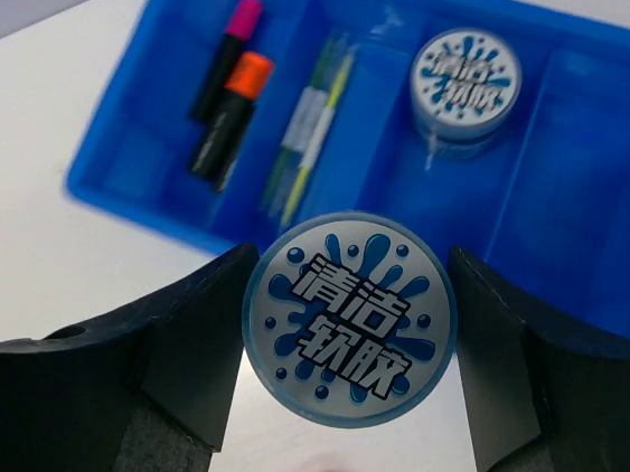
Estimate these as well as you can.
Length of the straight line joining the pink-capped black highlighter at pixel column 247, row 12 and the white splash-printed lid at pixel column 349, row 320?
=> Close to 11.7 inches.
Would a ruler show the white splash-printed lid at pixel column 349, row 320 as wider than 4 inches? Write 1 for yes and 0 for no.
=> 0
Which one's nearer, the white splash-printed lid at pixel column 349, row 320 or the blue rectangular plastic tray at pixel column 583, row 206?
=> The closer one is the white splash-printed lid.
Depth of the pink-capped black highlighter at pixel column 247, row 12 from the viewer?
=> 13.3 inches.
